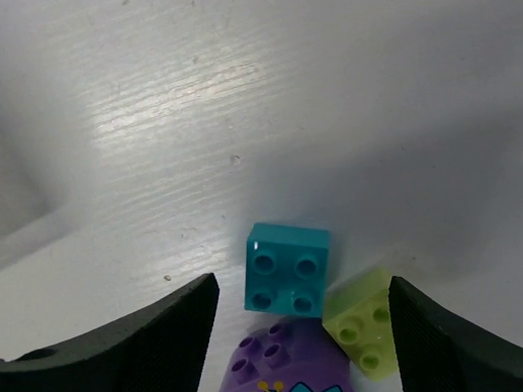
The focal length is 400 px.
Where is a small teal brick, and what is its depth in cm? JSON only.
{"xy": [285, 257], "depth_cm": 14.8}
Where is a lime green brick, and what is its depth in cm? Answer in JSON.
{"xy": [355, 312], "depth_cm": 15.5}
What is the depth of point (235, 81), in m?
0.14
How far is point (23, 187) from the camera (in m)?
0.16
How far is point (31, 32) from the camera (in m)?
0.14
